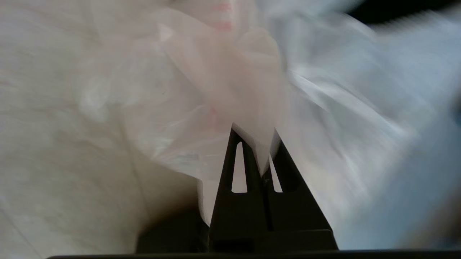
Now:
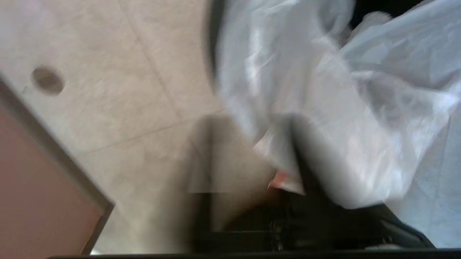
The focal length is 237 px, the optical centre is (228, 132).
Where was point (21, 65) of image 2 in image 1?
out of view
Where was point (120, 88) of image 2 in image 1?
[34, 40]
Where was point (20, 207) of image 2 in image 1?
out of view
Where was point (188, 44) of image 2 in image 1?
[142, 11]
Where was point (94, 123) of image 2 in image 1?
out of view
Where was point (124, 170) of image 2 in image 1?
[19, 149]
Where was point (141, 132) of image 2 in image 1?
[56, 105]
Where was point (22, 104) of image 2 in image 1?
out of view
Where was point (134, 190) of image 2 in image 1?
[30, 177]
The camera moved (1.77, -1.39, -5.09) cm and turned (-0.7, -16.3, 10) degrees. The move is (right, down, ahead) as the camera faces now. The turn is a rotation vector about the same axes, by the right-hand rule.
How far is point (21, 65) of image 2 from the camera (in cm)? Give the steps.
Same point in image 1: out of view, so can't triangulate
Depth ≈ 49.1 cm
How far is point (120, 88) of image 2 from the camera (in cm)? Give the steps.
Same point in image 1: (34, 40)
Lens distortion: small
Corrected for the turn = (34, 40) rotated by (0.7, 16.3, -10) degrees = (116, 76)
Parallax in y = 76 − 88 = -12 px
Pixels from centre = 76 − 132 = -56 px
Depth = (focal length × move down − pixels from centre × move ahead) ÷ parallax = (237 × (-1.39) − (-56) × (-5.09)) ÷ (-12) = (-329.43 − 285.04) ÷ (-12) = -614.47 ÷ (-12) = 51.2 cm
